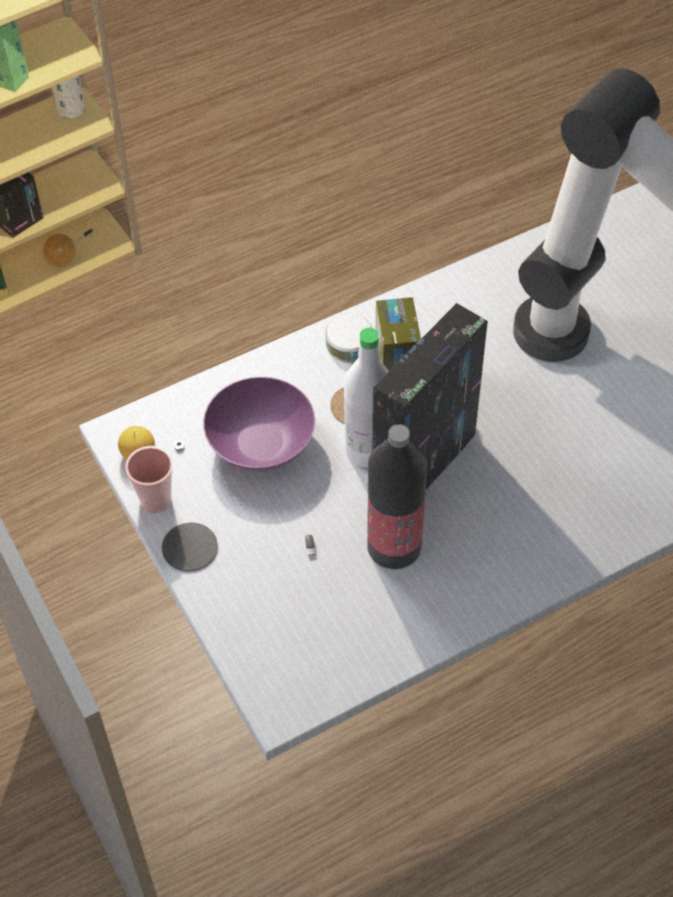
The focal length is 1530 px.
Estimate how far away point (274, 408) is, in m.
2.604
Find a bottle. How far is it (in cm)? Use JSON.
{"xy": [396, 500], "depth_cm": 227.5}
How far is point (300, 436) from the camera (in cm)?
256.5
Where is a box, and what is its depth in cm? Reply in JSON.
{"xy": [435, 390], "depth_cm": 231.1}
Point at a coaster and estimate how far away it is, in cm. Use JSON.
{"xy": [189, 547], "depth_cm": 246.1}
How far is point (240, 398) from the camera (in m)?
2.598
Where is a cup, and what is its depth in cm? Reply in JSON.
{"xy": [151, 477], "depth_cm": 251.0}
